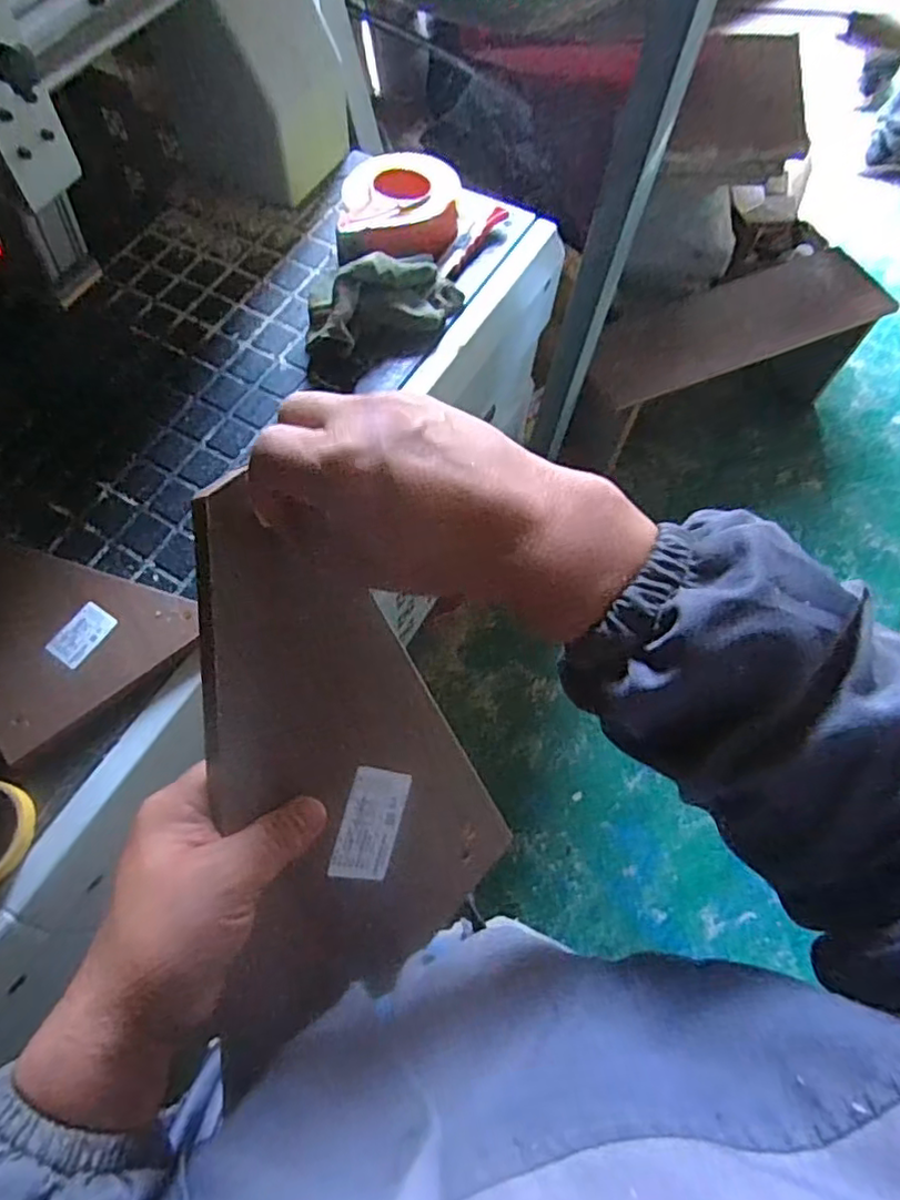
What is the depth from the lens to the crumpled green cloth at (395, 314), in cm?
80.0
